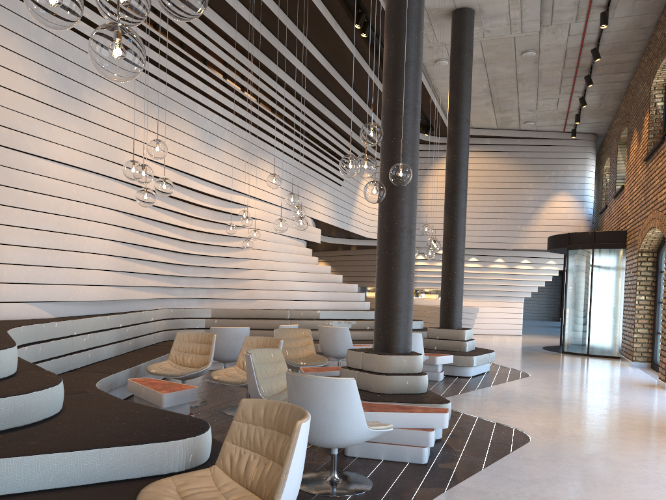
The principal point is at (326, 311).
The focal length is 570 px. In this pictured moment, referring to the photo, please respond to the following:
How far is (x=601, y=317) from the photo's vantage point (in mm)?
12609

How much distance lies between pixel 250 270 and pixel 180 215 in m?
2.07

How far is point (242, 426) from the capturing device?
2.73 m

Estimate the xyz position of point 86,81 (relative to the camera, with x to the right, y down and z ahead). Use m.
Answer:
(-2.61, -2.51, 6.23)

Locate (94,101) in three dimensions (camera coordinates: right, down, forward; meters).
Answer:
(-2.57, -2.33, 6.36)

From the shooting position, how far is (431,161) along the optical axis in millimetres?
17338

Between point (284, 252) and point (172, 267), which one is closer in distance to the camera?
point (172, 267)

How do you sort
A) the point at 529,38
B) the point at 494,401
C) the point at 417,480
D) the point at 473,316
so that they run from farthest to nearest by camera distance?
the point at 473,316
the point at 529,38
the point at 494,401
the point at 417,480

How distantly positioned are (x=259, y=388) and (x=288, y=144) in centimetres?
782

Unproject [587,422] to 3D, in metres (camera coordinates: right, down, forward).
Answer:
(2.73, 1.15, 5.98)

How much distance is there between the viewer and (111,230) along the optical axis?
22.3 ft

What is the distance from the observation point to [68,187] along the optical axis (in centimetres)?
605

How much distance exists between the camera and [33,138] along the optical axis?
5.60 metres

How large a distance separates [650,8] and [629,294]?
522 centimetres

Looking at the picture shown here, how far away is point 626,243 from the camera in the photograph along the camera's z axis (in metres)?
12.3

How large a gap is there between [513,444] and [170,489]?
11.2 feet

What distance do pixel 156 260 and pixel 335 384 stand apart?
5.37 metres

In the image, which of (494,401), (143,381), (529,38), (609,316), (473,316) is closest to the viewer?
(143,381)

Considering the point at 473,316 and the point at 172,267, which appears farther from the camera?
the point at 473,316

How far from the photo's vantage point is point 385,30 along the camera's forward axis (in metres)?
5.51

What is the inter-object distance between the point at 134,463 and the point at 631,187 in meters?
12.4

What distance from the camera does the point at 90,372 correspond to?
5.93 metres

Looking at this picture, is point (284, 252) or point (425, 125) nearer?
point (284, 252)
